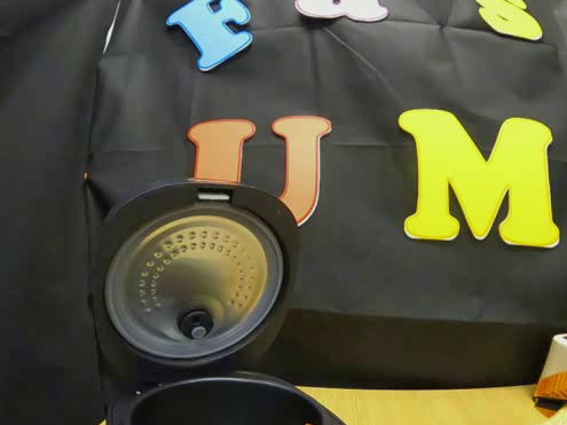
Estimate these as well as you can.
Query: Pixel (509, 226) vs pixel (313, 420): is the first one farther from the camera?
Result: Yes.
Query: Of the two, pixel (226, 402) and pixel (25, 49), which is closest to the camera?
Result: pixel (226, 402)
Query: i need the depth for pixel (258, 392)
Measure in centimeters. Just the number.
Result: 35.4
